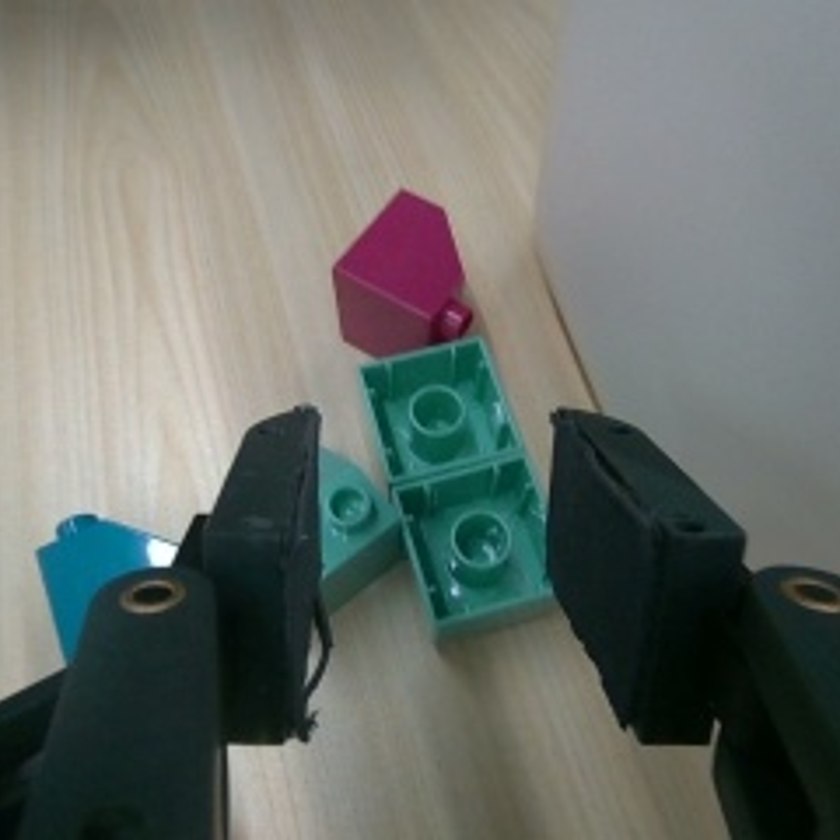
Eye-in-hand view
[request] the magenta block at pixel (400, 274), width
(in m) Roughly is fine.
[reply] 0.03 m
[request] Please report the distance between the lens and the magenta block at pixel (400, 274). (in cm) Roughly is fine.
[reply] 18 cm
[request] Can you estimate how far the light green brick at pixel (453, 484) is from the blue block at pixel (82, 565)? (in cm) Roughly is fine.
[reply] 8 cm
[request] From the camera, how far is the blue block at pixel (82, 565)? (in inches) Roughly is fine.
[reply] 6 in
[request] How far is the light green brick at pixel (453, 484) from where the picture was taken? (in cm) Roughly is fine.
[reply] 17 cm
